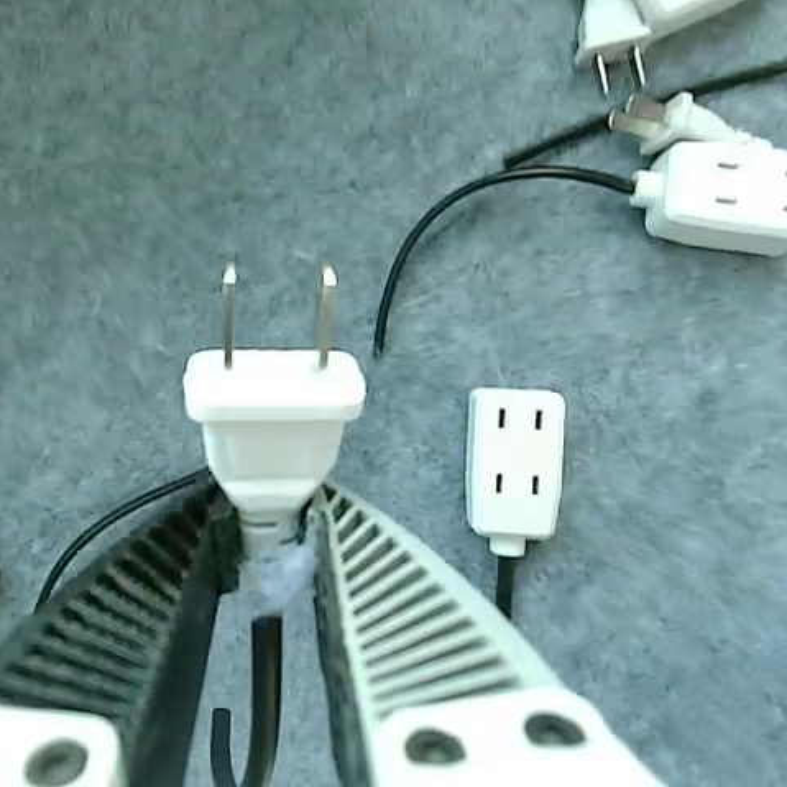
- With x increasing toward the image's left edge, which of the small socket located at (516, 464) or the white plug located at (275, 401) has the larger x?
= the white plug
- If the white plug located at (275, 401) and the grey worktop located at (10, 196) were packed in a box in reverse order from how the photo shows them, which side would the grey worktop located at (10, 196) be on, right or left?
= right
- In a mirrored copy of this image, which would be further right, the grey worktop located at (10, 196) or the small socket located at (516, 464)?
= the grey worktop
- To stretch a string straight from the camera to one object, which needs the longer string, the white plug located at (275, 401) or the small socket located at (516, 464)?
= the small socket
